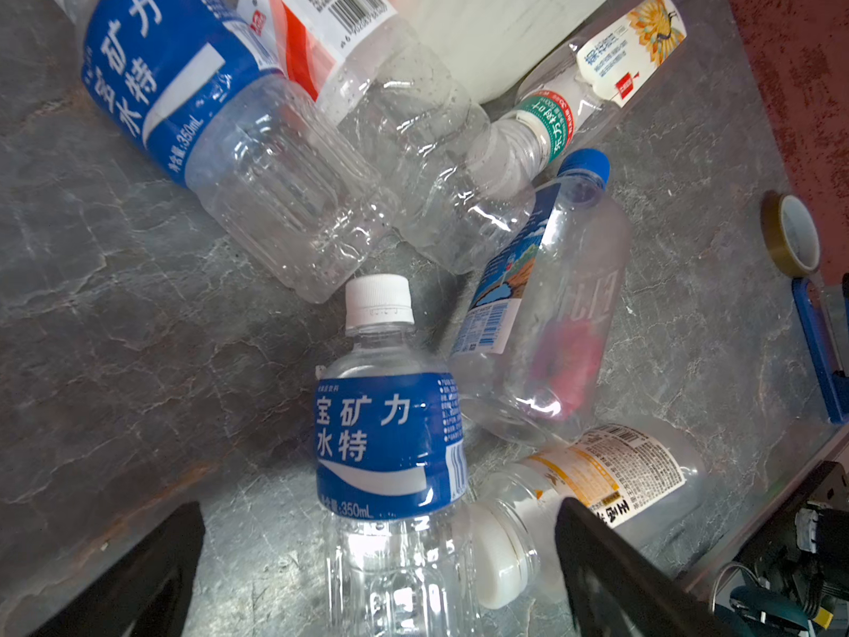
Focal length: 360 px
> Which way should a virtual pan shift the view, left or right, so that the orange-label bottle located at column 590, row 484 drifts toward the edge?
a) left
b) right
a
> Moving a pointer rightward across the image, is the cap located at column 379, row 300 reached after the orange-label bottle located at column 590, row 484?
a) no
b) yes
a
